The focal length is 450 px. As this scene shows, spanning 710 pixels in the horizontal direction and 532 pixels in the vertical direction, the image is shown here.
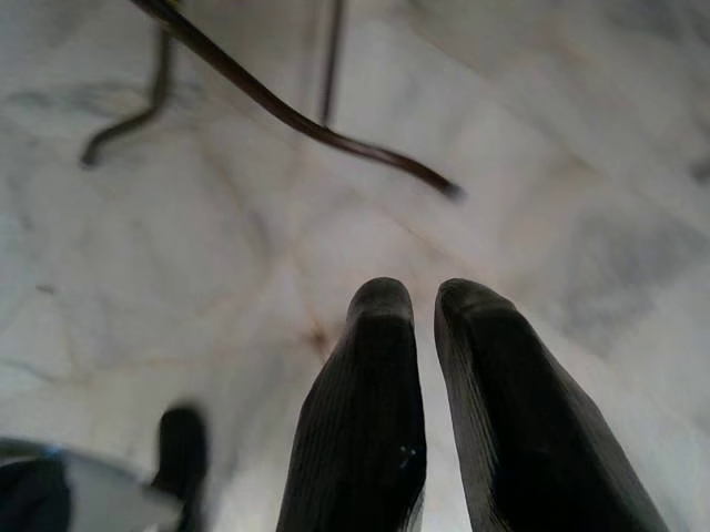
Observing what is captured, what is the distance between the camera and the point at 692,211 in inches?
30.06

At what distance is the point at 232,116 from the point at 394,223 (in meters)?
0.377

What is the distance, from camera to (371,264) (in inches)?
27.48

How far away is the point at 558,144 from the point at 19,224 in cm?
99.8

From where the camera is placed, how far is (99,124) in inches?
33.76

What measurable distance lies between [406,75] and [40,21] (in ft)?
2.526

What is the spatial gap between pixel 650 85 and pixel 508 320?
97.7cm

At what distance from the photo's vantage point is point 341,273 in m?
0.699

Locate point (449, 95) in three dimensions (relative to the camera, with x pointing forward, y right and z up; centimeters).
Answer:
(81.9, 17.3, 30.7)

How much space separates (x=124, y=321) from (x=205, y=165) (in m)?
0.305

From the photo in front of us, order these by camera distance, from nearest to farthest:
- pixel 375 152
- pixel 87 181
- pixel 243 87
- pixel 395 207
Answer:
pixel 243 87
pixel 375 152
pixel 395 207
pixel 87 181

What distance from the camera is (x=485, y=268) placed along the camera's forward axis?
2.269 ft

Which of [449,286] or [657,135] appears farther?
[657,135]

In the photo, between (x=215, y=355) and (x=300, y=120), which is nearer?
(x=300, y=120)

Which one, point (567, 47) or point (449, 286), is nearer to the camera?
point (449, 286)

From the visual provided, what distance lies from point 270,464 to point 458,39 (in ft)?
2.647

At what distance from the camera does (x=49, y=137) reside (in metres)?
0.860

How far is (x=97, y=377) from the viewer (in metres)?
0.692

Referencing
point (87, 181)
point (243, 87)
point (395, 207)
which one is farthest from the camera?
point (87, 181)

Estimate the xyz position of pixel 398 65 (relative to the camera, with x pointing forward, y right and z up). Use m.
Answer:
(0.837, 0.082, 0.370)

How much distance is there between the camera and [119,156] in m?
0.840

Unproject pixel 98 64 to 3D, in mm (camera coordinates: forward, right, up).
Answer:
(887, -513, 396)

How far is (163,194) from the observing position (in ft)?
2.658
